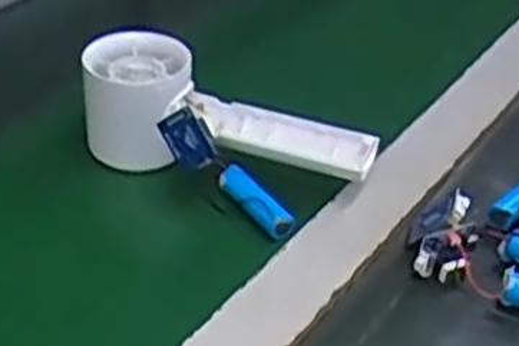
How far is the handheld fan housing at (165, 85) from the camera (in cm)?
49.2
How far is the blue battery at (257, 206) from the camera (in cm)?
47.7
